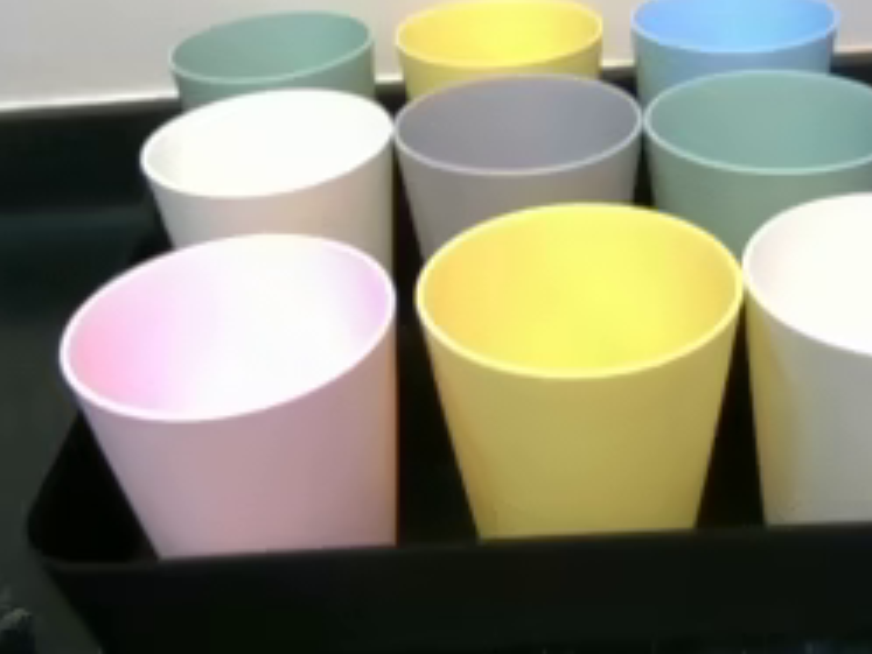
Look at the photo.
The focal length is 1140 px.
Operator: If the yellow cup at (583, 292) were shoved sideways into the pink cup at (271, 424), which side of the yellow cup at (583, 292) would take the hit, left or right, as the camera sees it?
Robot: Left
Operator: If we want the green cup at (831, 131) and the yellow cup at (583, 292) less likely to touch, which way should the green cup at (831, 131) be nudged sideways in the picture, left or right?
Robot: Right
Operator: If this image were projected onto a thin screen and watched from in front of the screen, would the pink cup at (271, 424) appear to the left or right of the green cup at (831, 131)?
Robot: Left
